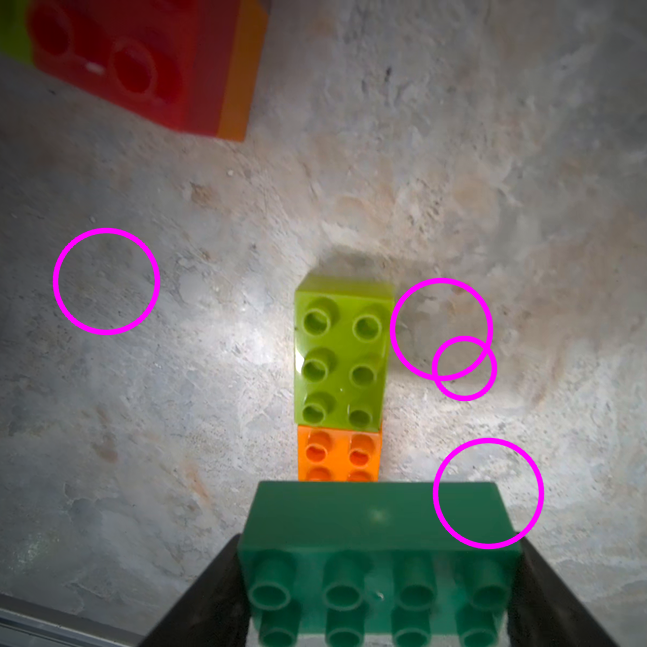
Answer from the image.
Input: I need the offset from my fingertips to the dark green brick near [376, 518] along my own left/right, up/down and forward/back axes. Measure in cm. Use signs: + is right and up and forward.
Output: [+0.1, +1.8, -0.6]
